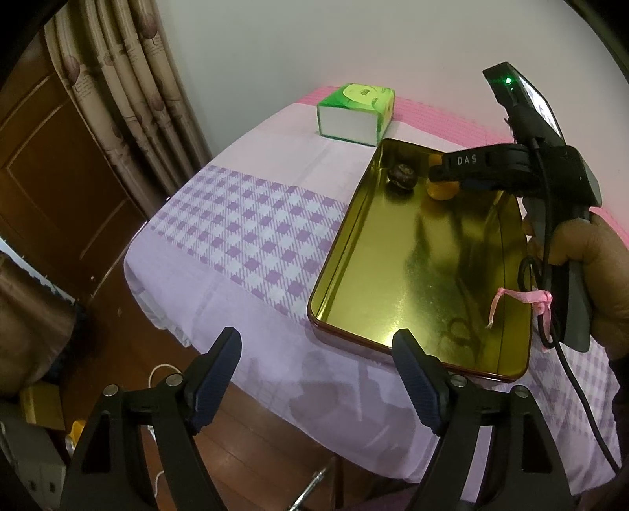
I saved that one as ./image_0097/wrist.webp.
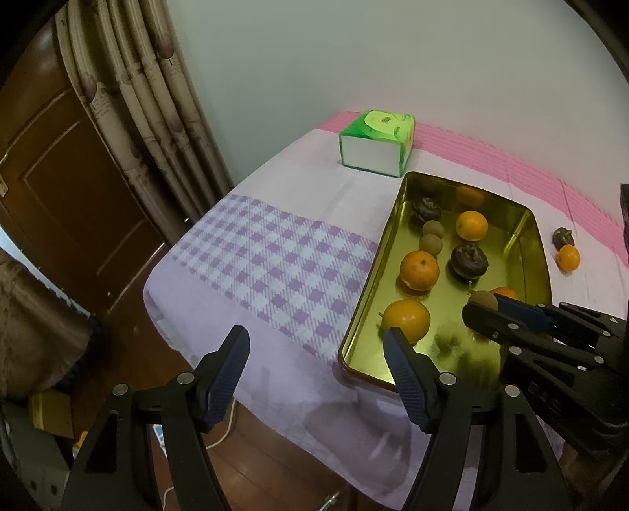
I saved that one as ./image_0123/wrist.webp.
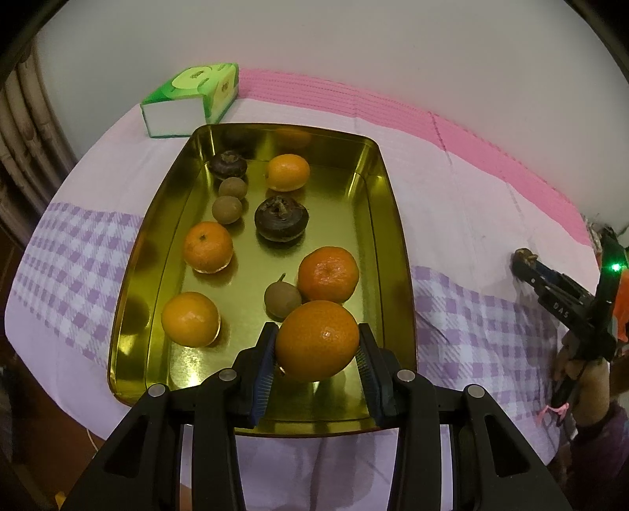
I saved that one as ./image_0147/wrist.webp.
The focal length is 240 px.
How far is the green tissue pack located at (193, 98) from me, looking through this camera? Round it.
About 20 centimeters.
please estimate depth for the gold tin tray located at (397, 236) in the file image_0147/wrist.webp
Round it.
Looks like 16 centimeters.
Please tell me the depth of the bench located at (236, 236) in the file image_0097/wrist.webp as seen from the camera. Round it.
Close to 25 centimeters.
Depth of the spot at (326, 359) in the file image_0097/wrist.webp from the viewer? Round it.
I'd say 18 centimeters.
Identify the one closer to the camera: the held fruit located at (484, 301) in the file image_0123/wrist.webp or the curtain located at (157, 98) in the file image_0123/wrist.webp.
It looks like the held fruit is nearer.
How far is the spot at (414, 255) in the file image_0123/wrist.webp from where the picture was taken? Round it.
Roughly 21 centimeters from the viewpoint.
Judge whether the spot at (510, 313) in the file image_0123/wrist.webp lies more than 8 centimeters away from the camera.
Yes.
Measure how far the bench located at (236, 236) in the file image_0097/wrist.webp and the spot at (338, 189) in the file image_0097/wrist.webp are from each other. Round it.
13 centimeters or so.
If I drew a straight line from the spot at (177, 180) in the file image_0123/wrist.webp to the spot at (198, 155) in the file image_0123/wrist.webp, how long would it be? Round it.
About 16 centimeters.
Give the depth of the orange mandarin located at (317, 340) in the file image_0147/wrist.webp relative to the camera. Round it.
The depth is 9 centimeters.
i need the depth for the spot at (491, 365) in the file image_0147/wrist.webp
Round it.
I'd say 15 centimeters.
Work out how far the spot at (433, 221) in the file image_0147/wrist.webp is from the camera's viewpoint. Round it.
Looks like 24 centimeters.
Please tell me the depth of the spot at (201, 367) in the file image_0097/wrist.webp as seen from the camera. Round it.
Roughly 8 centimeters from the viewpoint.
